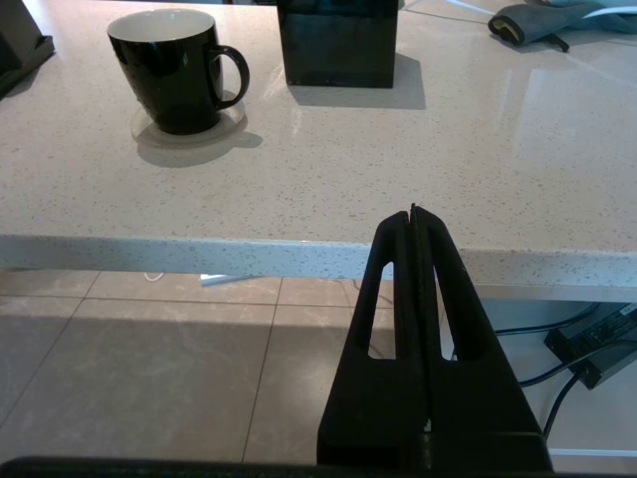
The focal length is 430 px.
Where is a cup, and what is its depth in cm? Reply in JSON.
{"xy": [168, 50], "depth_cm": 35.8}
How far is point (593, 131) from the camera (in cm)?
42.5
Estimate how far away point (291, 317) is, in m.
1.34
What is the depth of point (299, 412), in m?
1.14
